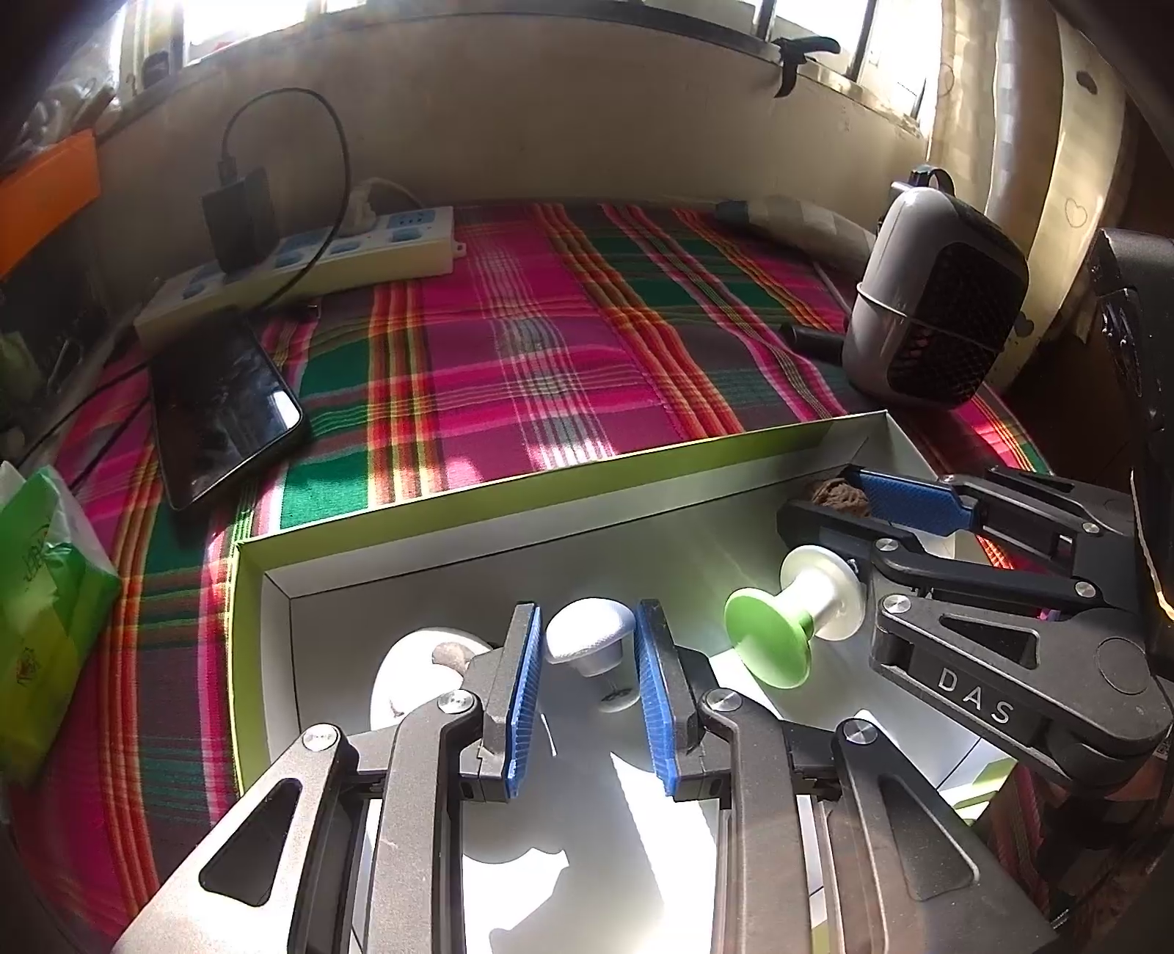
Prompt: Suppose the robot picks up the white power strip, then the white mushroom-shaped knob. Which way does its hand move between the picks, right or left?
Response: right

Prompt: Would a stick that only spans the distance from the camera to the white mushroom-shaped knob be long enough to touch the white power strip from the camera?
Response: no

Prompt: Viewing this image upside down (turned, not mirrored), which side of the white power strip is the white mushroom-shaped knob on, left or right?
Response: left

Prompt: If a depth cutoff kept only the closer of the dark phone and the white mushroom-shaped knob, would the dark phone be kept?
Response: no

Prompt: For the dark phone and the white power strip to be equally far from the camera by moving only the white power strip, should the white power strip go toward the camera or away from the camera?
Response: toward the camera

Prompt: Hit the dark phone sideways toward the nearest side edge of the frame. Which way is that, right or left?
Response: left

